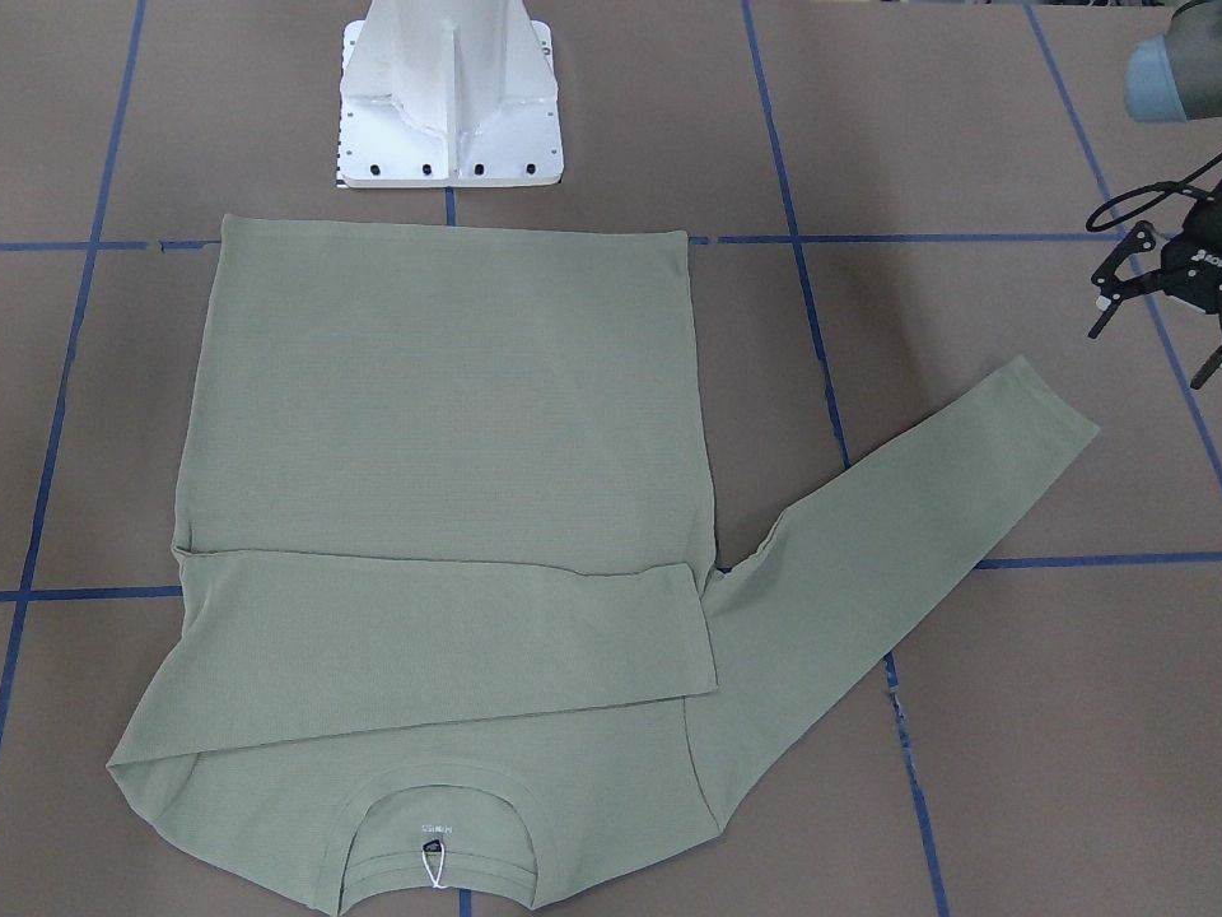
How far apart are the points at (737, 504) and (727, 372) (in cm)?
15.4
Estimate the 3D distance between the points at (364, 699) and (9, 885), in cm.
31.3
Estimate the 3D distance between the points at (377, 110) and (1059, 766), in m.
0.992
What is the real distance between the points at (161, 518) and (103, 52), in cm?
63.8
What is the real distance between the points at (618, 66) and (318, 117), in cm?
38.5
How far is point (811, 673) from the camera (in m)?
0.808
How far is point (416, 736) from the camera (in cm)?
77.0
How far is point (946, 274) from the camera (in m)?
1.015
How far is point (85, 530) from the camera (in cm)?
84.1
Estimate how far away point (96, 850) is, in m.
0.725
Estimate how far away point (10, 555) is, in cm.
82.4
